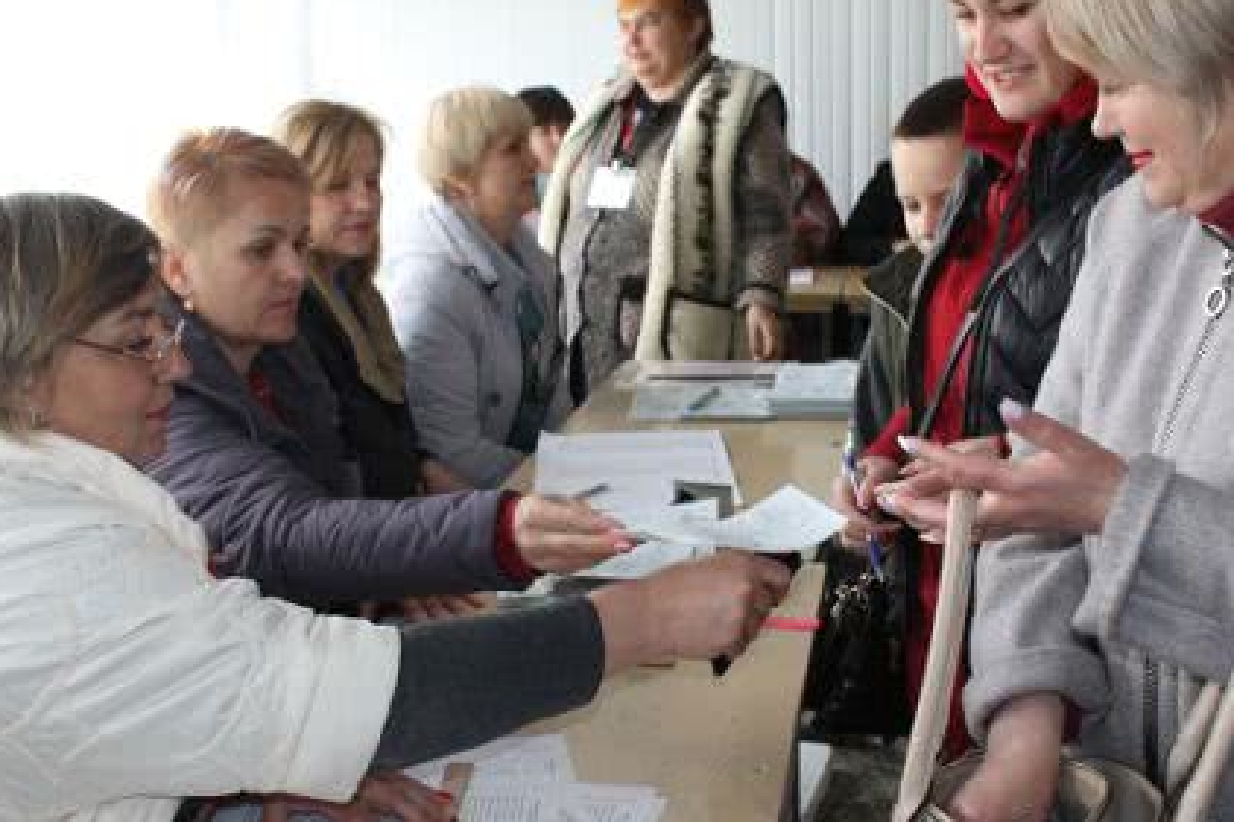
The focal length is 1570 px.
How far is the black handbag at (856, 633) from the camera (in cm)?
209.2
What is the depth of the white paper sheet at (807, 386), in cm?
343.8
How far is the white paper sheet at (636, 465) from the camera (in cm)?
286.3
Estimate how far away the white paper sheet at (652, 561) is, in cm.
227.1
